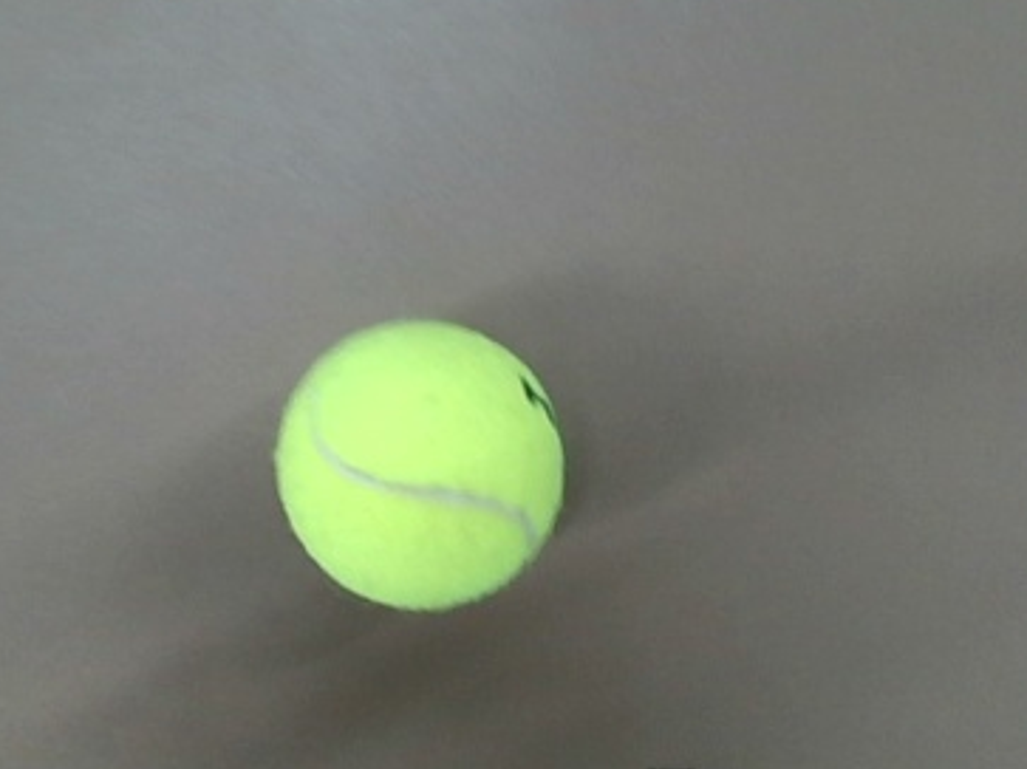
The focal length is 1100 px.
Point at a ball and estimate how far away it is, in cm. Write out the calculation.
Location: (420, 465)
Edges: (284, 506), (555, 425)
Span in pixels = sqrt((555 - 284)**2 + (506 - 425)**2) = 283 px
Physical span ~ 5.7 cm
Distance from the camera = focal length * physical span / span in pixels = 1100 * 5.7 / 283 = 22.2 cm
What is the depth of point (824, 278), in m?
0.254
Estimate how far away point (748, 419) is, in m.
0.262
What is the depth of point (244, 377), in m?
0.258
